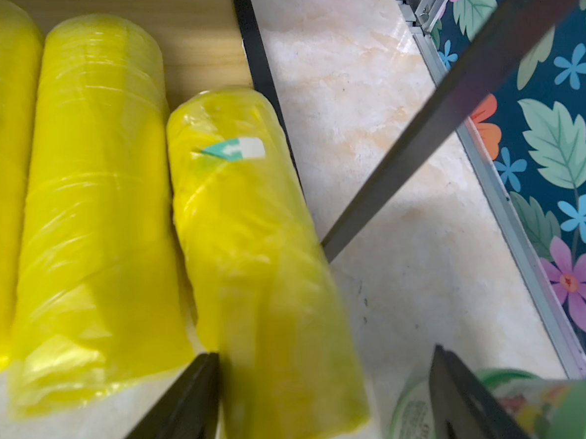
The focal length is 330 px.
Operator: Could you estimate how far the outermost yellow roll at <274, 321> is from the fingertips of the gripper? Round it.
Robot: Roughly 2 cm
